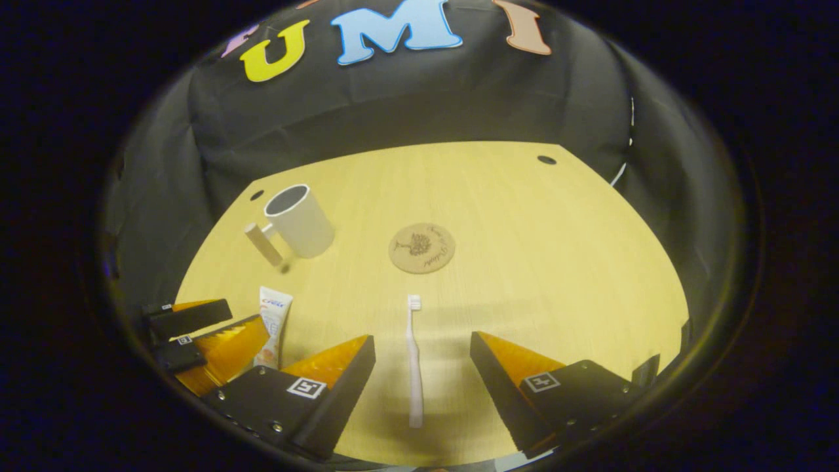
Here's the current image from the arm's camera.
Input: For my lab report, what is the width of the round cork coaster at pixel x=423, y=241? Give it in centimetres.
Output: 9.2
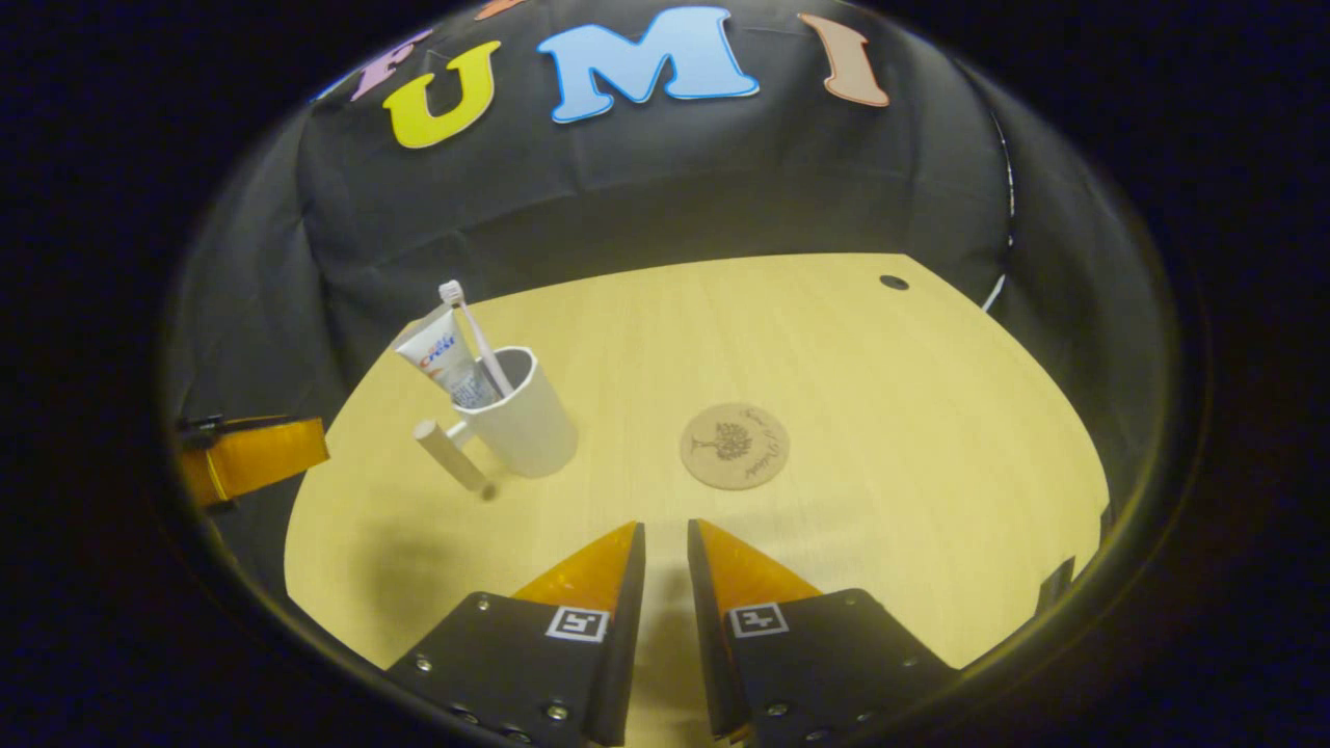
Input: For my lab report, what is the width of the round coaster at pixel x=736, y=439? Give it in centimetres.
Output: 9.1
